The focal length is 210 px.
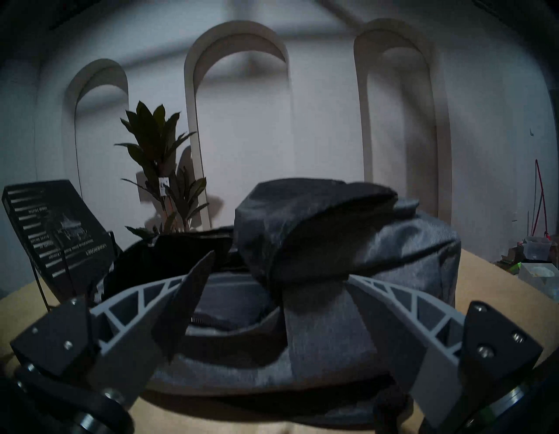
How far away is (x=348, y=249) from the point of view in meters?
0.17

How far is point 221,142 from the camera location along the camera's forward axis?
5.703ft

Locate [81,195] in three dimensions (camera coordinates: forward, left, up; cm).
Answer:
(179.8, 190.1, 20.6)

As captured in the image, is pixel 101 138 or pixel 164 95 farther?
pixel 101 138

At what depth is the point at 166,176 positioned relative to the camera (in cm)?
148.6

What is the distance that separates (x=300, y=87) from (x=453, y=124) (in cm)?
128.5

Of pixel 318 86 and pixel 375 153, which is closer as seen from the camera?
pixel 318 86

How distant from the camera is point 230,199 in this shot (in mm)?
1824

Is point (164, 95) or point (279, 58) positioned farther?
point (279, 58)

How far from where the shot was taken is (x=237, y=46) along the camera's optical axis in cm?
159.2

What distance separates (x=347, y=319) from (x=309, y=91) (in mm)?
1671

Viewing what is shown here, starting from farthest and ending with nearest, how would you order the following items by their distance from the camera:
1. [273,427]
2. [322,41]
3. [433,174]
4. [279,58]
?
[433,174]
[279,58]
[322,41]
[273,427]

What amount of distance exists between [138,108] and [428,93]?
2.28m

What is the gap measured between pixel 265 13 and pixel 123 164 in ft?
5.62

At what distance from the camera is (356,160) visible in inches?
61.75

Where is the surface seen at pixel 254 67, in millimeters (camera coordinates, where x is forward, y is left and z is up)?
(1626, 182, 1217)

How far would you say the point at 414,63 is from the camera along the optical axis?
1.59m

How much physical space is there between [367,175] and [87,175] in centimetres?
257.6

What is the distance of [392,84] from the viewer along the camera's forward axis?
5.360 ft

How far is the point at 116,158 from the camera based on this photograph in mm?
1735

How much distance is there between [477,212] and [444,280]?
2189 millimetres

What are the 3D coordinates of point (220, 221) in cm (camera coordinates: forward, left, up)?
(185.8, 49.7, -4.4)

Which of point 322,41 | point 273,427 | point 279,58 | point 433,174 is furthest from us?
point 433,174
